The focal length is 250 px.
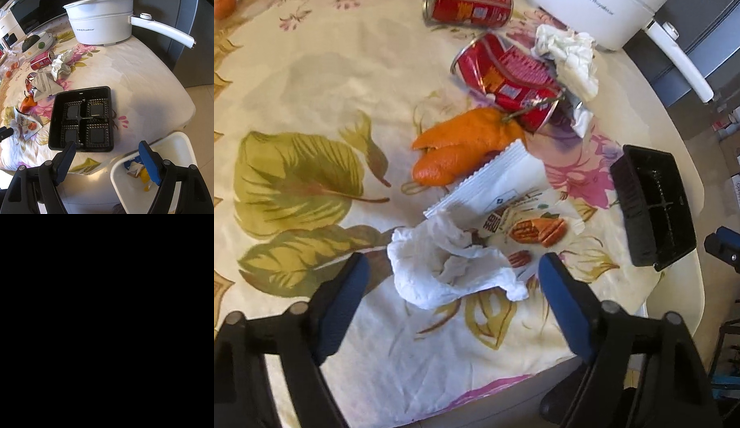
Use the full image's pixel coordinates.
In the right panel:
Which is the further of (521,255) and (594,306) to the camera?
(521,255)

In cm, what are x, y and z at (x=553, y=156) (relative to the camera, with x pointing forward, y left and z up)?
(19.6, -6.4, 4.6)

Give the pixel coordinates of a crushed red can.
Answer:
(509, 80)

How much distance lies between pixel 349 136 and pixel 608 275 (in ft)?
0.734

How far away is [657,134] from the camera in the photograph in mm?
285

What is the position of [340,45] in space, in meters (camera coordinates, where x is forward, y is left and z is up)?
(0.161, 0.120, 0.148)

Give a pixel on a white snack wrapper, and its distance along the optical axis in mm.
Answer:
[505,195], 134 mm

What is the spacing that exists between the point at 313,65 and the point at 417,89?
9.6 centimetres

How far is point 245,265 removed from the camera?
105 millimetres

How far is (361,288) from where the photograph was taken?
0.095 meters

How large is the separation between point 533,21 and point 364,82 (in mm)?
249

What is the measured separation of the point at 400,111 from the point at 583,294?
16.3cm

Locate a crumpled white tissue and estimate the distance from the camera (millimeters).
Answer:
(451, 272), 122 millimeters

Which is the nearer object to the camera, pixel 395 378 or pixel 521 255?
pixel 395 378

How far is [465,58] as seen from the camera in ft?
0.501

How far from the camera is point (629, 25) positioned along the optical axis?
0.776 ft

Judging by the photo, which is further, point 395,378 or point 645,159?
point 645,159

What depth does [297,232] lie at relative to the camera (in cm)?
12.3

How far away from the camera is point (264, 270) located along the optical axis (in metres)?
0.110

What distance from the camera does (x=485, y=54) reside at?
15.4cm
